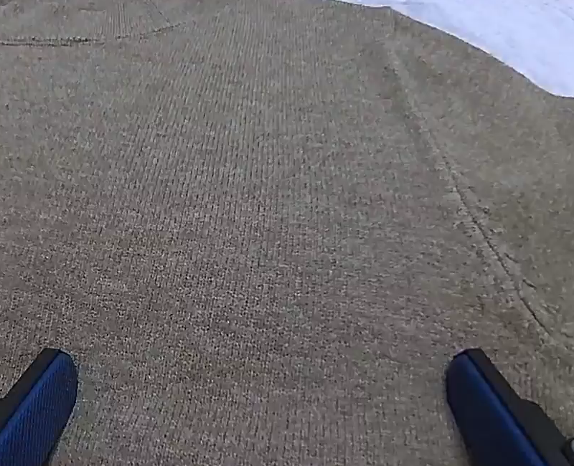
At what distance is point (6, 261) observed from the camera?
104mm

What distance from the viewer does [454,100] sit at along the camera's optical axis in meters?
0.17

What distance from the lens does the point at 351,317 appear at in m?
0.11

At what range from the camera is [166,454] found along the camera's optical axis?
0.09 metres

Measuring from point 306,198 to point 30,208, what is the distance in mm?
83

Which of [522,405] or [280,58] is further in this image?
[280,58]

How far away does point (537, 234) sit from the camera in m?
0.13

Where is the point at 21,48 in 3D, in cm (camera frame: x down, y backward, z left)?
(-8.4, -16.1, 11.9)

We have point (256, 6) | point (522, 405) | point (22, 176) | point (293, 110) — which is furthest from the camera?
point (256, 6)

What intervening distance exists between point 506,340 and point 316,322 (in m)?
0.06

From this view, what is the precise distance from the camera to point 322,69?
0.17 meters

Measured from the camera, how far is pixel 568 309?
0.12 meters

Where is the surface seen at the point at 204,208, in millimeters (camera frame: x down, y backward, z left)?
(-7, -125, 23)

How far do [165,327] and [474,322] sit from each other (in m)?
0.08

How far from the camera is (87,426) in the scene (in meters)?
0.09

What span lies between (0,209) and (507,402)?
14.4cm

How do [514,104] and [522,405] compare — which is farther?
[514,104]

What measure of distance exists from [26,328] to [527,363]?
5.24 inches

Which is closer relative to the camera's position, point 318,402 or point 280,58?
point 318,402

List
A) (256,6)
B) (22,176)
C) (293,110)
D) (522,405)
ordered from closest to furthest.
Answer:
1. (522,405)
2. (22,176)
3. (293,110)
4. (256,6)

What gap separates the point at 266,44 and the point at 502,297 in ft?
0.45

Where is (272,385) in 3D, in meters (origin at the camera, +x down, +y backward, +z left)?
(0.035, -0.098, 0.003)

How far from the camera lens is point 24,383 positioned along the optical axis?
0.08 metres
